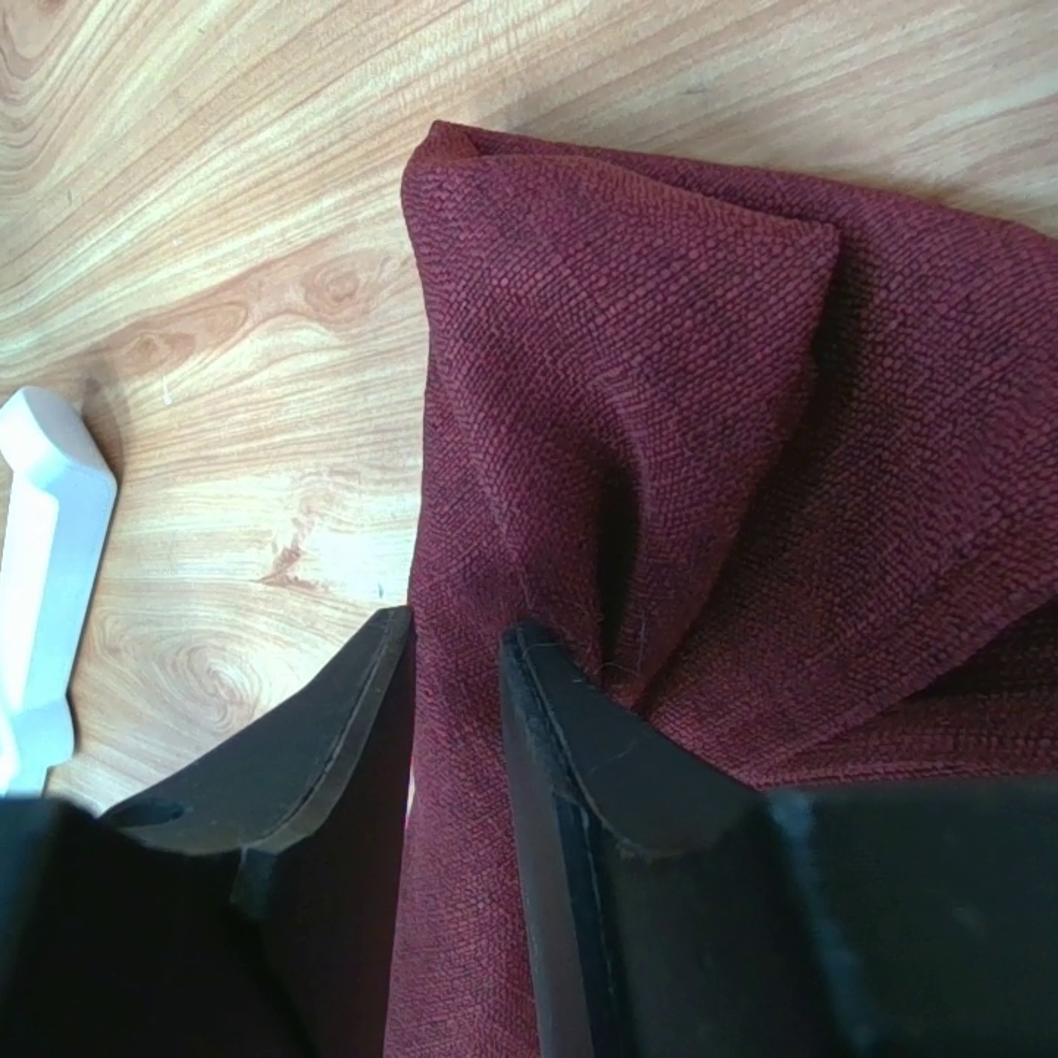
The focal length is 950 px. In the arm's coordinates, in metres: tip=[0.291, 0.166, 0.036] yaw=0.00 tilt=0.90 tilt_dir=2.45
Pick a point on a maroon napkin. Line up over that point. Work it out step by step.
Maroon napkin: pixel (914, 443)
Where the gripper would land: (573, 585)
Gap right in the picture: about 0.058 m
Gap up in the picture: about 0.039 m
Picture right, in the arm's axes = (cos(yaw), sin(yaw)) = (cos(0.00), sin(0.00)) = (1.000, 0.000)
Picture up, in the arm's axes = (-sin(yaw), cos(yaw)) = (0.000, 1.000)
Move = gap right * picture right + gap up * picture up = 0.058 * (1.000, 0.000) + 0.039 * (0.000, 1.000) = (0.058, 0.039) m
Target = tip + move = (0.291, 0.166) + (0.058, 0.039) = (0.349, 0.205) m
Length of the move = sqrt(0.058^2 + 0.039^2) = 0.070 m
Lined up before the move (within 0.02 m)? 0.070 >= 0.02, so no
